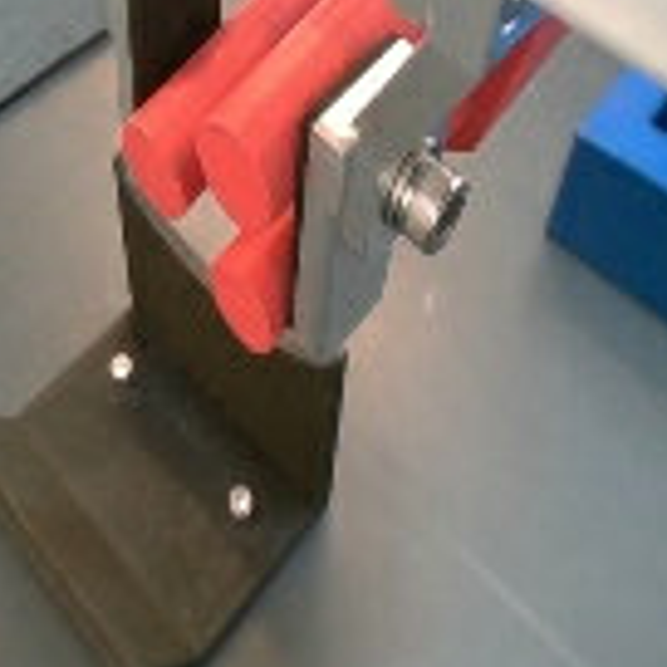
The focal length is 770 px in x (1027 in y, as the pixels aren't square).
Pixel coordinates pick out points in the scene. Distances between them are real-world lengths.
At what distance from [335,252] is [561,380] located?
271 mm

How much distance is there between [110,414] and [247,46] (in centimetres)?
21.9

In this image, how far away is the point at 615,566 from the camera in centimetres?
32.3

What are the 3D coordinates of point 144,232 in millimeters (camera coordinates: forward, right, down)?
(316, -79, -32)

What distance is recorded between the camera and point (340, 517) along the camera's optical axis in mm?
321

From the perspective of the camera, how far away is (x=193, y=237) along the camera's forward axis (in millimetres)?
391

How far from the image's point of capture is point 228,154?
0.118 m

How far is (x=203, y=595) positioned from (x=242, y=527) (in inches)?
1.08

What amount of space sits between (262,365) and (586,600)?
144 mm

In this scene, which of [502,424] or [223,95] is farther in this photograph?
[502,424]

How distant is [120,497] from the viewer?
1.007 feet

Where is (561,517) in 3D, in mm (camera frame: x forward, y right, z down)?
(331, 93, 57)

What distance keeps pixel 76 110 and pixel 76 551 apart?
9.33 inches

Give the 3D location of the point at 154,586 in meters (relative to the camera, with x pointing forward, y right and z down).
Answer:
(0.289, -0.069, 0.074)

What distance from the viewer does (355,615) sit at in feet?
0.983

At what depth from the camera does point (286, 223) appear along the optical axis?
127 mm

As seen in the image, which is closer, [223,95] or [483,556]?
[223,95]

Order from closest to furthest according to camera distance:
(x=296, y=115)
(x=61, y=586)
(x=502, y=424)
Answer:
(x=296, y=115), (x=61, y=586), (x=502, y=424)

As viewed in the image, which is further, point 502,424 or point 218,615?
point 502,424

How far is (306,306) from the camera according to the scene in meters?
0.128

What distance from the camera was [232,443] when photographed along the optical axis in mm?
325

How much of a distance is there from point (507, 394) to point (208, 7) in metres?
0.250

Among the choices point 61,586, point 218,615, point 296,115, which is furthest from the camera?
point 218,615
